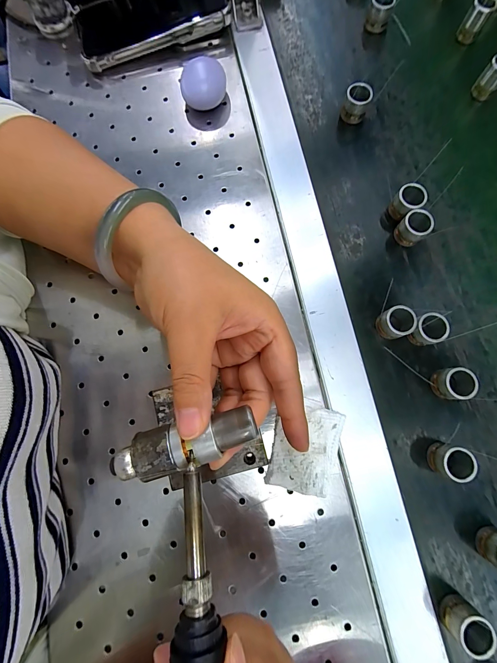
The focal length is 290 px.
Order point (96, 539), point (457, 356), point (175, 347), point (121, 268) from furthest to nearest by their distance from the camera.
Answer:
point (457, 356), point (96, 539), point (121, 268), point (175, 347)

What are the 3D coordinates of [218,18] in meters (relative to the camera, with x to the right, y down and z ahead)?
(-0.031, -0.324, 0.300)

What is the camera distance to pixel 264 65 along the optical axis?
315 mm

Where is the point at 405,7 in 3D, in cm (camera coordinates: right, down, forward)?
(17.8, -36.7, 32.8)

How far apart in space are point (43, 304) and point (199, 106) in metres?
0.251

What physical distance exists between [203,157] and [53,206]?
6.39 inches

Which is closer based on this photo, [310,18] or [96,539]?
[96,539]

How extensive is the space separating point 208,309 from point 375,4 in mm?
391

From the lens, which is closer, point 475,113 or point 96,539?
point 96,539

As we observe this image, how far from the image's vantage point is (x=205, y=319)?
6.05 inches

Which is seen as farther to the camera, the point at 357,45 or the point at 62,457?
the point at 357,45

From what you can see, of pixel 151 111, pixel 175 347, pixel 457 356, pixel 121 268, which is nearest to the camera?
pixel 175 347

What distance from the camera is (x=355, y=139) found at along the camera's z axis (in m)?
0.300

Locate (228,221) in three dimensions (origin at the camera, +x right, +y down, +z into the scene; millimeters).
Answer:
(-19, -106, 279)

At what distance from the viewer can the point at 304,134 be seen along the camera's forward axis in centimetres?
30.1

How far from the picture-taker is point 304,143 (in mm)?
299

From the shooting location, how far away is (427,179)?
287mm

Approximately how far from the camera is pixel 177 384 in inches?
5.76

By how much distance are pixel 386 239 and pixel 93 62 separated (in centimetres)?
35.2

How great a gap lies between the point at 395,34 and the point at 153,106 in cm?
28.2

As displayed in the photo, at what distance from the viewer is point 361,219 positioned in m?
0.282

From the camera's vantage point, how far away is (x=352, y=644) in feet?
0.686

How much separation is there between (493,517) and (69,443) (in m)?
0.352
